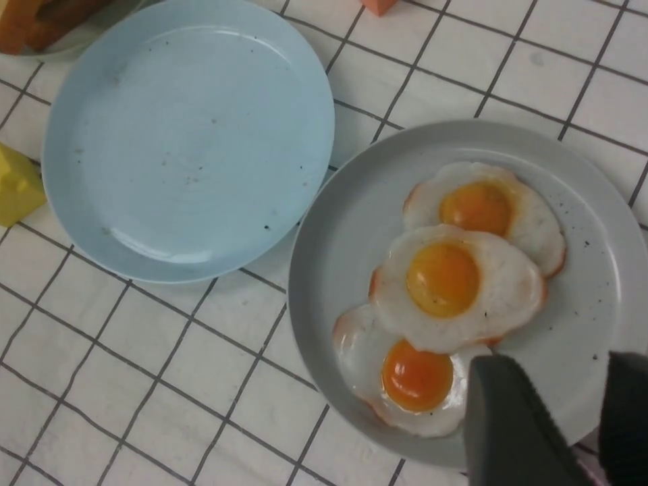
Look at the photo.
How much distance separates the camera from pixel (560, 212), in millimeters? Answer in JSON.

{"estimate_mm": 336}

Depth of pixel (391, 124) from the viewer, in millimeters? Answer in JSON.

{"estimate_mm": 371}

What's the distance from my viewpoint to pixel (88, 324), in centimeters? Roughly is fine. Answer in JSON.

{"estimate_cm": 37}

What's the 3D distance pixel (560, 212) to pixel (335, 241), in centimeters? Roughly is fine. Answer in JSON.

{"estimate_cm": 12}

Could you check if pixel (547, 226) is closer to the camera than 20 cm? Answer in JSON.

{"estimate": false}

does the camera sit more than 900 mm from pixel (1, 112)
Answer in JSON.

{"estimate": false}

